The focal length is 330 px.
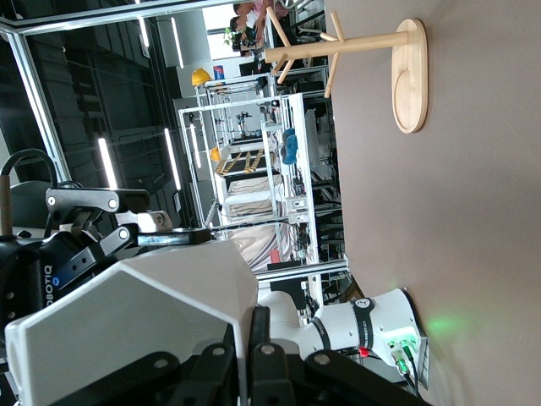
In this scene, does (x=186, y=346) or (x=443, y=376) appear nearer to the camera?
(x=186, y=346)

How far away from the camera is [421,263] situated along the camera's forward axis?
30.38 inches

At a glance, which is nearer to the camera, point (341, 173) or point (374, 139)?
point (374, 139)

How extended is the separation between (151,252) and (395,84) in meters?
0.716

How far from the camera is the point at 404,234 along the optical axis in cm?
85.2

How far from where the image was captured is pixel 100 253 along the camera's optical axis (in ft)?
0.722

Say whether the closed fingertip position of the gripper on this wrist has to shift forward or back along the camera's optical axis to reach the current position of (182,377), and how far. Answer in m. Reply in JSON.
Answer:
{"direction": "back", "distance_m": 0.055}

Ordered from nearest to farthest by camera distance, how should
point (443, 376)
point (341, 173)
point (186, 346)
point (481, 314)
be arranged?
point (186, 346)
point (481, 314)
point (443, 376)
point (341, 173)

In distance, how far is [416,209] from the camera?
0.760m

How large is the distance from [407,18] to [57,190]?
71.3 cm

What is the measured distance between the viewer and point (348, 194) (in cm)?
139.6

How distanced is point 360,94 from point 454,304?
68.1 cm

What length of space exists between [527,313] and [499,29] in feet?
1.274

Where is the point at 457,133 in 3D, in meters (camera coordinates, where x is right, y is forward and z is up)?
(0.314, 0.550, 0.120)

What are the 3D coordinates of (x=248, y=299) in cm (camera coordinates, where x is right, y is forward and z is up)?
(-1.1, 15.3, -4.4)

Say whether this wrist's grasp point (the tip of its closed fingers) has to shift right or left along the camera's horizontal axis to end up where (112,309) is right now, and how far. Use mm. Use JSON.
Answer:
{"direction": "left", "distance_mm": 62}

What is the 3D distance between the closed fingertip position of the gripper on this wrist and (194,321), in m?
0.046

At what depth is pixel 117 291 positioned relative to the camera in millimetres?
144

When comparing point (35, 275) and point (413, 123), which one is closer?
point (35, 275)

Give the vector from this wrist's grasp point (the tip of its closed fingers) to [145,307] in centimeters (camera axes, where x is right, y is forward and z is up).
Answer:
(-5.4, 0.2, 0.7)

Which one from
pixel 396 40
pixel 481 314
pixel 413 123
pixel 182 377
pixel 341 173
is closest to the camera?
pixel 182 377

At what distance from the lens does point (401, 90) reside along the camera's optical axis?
709 millimetres

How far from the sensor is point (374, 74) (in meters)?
0.889

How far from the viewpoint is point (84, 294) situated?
134mm

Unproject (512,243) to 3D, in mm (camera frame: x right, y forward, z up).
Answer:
(340, 458, -55)

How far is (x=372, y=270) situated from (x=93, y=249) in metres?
1.119

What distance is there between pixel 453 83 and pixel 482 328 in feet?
1.390
